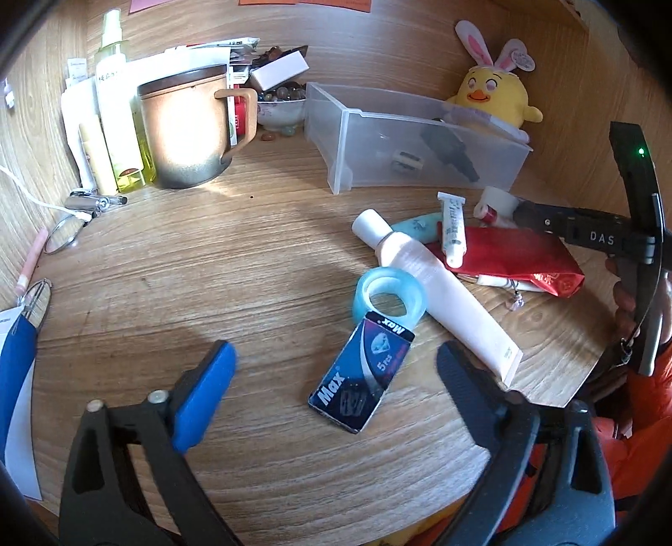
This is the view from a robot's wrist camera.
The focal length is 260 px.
Prompt: i need the depth for the blue box at (361, 374)
Response: 4.2 inches

Prompt: Which is farther away in this picture, the surface at (171, 254) or the surface at (260, 452)?
Response: the surface at (171, 254)

Prompt: So how far away from us is the counter at (168, 269) in this picture?
Response: 6.0 inches

Prompt: Tell me the distance between the camera and the surface at (384, 77).
Response: 14.4 inches

Prompt: Please determine whether the surface at (404, 221) is closer to the camera than the surface at (463, 374).
Response: no

Prompt: Say the depth of the surface at (217, 81).
Response: 6.3 inches

Prompt: I'm wondering how far the blue box at (361, 374) is from the counter at (168, 269).
Response: 5.6 inches

Prompt: So how far away from us is the surface at (539, 146) in this picture?
Response: 13.6 inches

